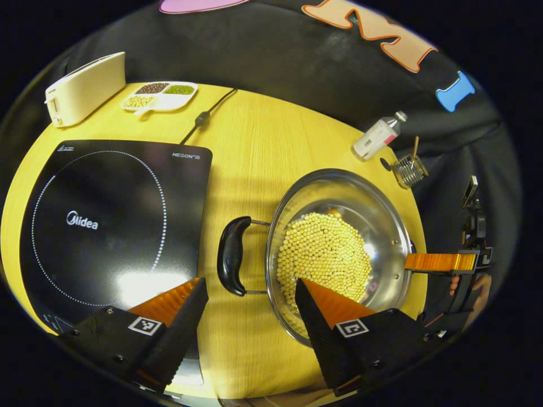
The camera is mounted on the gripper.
How far off is point (182, 177) from whoever took this picture? A rough figure will do. Answer: 0.19 meters
How far off is point (149, 146) from the black induction cooktop seen at (111, 220)? A rough figure will do. Answer: 0.12 meters
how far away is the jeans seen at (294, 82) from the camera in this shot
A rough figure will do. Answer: no jeans in view
Locate the steel pot and estimate the distance from the camera (metres). Answer: (343, 192), 0.28 meters
Range to the bottle? A rough figure will do. Answer: 0.34 meters
